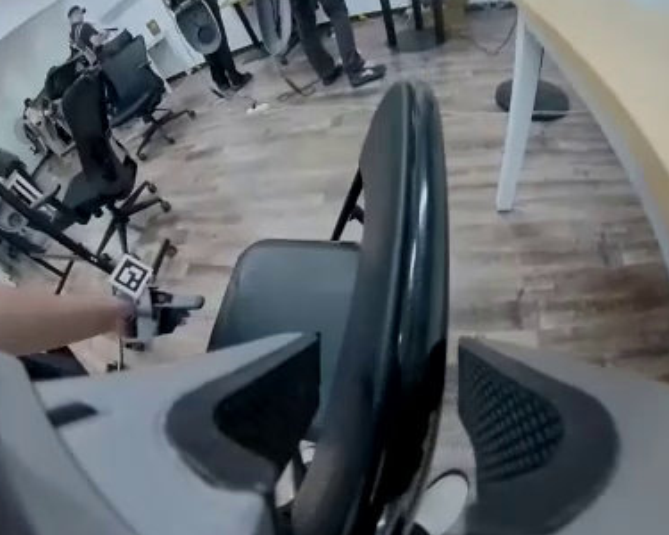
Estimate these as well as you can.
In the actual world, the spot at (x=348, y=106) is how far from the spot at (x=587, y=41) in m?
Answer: 1.58 m
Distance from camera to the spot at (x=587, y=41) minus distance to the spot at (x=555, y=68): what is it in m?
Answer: -0.90 m
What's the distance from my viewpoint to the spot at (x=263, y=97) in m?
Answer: 1.98 m
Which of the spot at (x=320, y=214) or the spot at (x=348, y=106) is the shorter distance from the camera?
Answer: The spot at (x=320, y=214)
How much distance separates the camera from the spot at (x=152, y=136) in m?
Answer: 2.49 m
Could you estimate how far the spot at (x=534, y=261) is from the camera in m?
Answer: 0.79 m
